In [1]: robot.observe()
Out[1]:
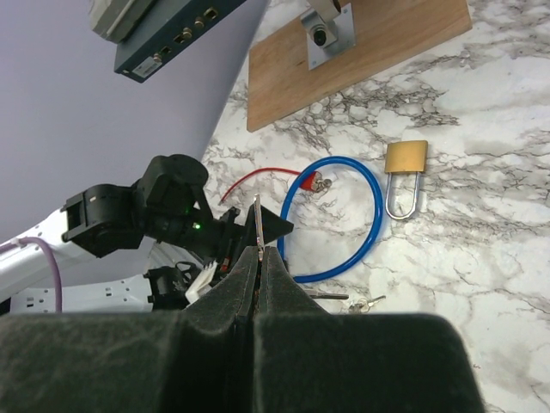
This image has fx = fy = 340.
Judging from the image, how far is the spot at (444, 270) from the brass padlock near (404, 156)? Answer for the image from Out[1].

Close to 165 millimeters.

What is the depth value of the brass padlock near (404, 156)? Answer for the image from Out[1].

Roughly 481 millimeters.

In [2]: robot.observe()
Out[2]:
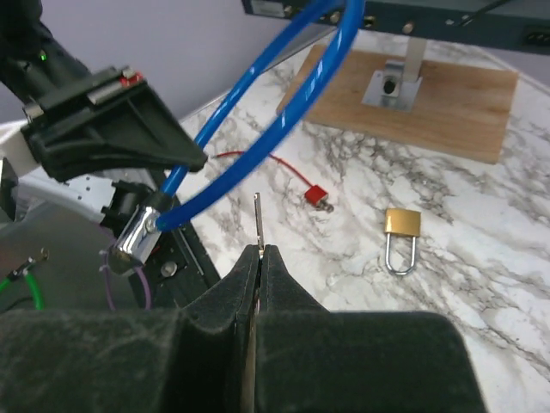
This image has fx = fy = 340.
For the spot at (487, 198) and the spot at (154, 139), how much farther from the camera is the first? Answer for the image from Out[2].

Depth difference is 289 millimeters.

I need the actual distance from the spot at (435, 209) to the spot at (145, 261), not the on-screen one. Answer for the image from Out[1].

Approximately 736 millimeters.

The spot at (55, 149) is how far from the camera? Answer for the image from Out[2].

240 millimeters, roughly.

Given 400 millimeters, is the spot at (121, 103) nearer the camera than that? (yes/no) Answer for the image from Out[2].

yes

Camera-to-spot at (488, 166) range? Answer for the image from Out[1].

It's roughly 420 millimeters from the lens.

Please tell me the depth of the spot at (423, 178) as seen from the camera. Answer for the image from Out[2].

Maybe 611 millimeters.

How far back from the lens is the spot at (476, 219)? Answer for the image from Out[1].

It's about 414 millimeters away.

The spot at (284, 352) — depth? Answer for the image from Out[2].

I'd say 31 millimeters.

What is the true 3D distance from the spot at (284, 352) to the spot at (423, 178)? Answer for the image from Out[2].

My estimate is 641 millimeters.

